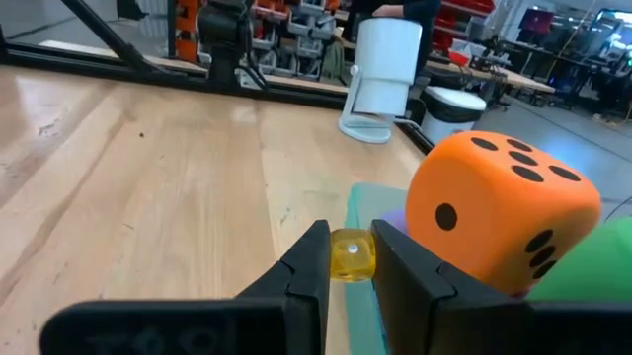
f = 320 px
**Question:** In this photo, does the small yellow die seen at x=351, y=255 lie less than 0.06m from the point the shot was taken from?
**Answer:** no

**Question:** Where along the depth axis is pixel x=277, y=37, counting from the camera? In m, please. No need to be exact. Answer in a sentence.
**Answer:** Pixel x=277, y=37 sits 2.11m from the camera.

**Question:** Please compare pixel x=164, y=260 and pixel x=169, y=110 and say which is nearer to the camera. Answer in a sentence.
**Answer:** In the comparison between pixel x=164, y=260 and pixel x=169, y=110, the closer to the camera is pixel x=164, y=260.

